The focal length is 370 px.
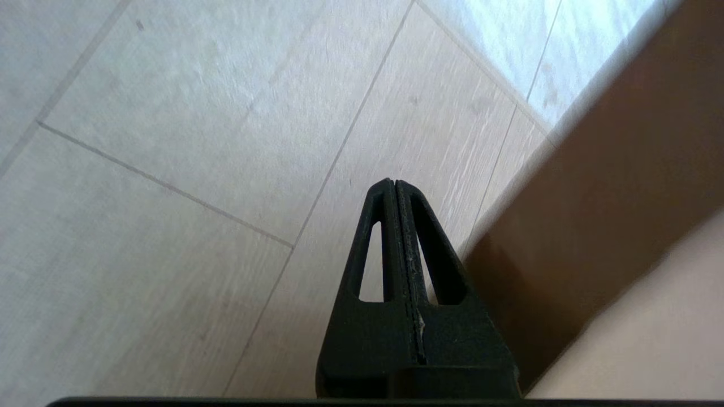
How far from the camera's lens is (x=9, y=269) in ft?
0.848

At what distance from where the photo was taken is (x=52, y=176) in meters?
0.272

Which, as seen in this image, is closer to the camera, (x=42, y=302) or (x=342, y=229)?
(x=42, y=302)

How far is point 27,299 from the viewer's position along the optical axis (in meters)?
0.263

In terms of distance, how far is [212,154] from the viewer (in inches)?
13.14

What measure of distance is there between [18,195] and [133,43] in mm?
146

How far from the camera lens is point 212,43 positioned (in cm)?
33.7

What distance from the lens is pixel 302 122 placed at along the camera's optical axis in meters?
0.380

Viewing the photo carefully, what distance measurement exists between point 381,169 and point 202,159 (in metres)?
0.188

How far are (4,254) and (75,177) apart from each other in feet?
0.225

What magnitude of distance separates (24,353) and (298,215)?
0.232 m

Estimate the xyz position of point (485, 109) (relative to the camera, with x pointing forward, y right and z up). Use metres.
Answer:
(0.509, 0.171, 0.138)

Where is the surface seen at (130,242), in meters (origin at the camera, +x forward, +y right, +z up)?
(0.297, -0.189, -0.027)

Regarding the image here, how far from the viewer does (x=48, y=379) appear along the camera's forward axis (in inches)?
10.59

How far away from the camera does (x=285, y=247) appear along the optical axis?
14.35 inches

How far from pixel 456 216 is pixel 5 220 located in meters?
0.430

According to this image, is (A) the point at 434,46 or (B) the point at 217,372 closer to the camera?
(B) the point at 217,372

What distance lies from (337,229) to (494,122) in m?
0.287

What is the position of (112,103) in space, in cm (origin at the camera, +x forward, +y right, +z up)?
(29.4, -20.2, 8.5)

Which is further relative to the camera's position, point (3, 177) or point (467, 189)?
point (467, 189)

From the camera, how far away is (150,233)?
0.305 meters
